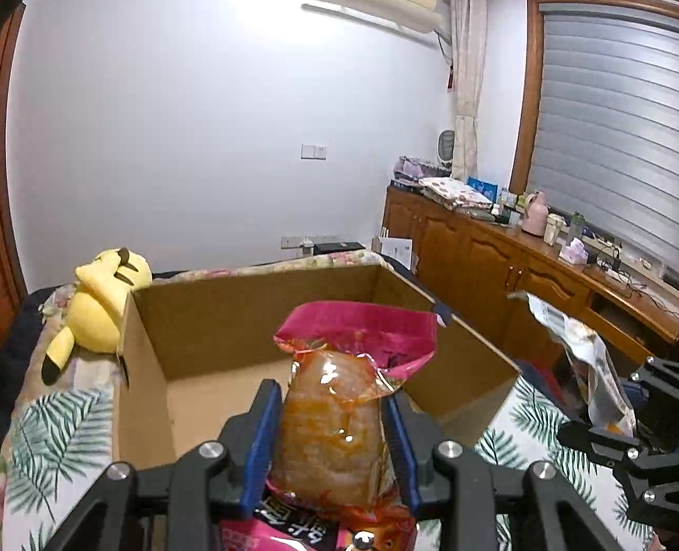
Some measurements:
Distance of the pink snack packet @ [337, 462] from camera < 6.2 inches? (Y/N)
Y.
Could you estimate how far the open cardboard box @ [462, 373] is from the camera? Measure in inches. Roughly is fine.
12 inches.
Check whether the distance from the camera to the point at [451, 93] is below 200 inches. (Y/N)
Y.
Please report the distance between the lens and the yellow plush toy @ [102, 305]. Measure in inches. Roughly is fine.
25 inches.
Find the distance between the yellow plush toy @ [102, 305] and the point at [245, 123]. Measure in inches. Roughly is fine.
56 inches.
What's the distance from my viewpoint to the point at [299, 246]? Measure in inches. Roughly is fine.
86 inches.
